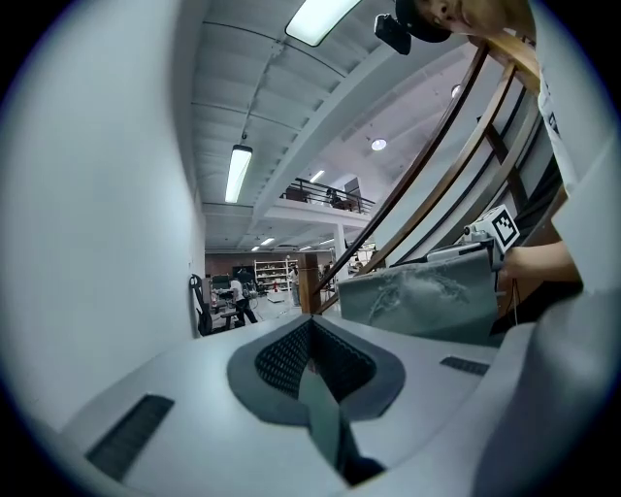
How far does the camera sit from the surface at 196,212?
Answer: around 2.07 m
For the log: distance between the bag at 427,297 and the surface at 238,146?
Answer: around 1.59 m
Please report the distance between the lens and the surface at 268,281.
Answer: around 6.21 m
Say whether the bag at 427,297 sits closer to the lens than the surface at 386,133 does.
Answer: yep
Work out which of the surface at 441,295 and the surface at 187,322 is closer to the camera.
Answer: the surface at 441,295
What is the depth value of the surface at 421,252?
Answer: around 1.69 m
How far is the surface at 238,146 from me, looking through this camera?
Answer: around 1.11 m
